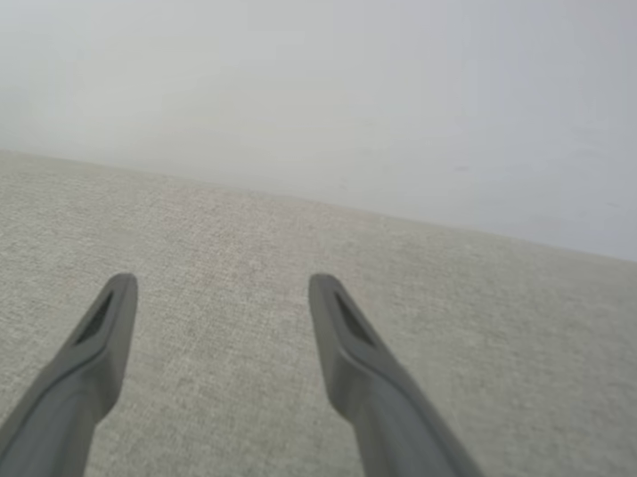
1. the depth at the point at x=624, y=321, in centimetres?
22.6 cm
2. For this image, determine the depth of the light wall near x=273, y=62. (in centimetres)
45.8 cm
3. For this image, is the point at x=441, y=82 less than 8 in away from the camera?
Nope
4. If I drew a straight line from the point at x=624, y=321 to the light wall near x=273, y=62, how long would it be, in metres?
0.370 m
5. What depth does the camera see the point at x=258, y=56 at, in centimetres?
45.8 cm
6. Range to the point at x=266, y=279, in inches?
8.2 in
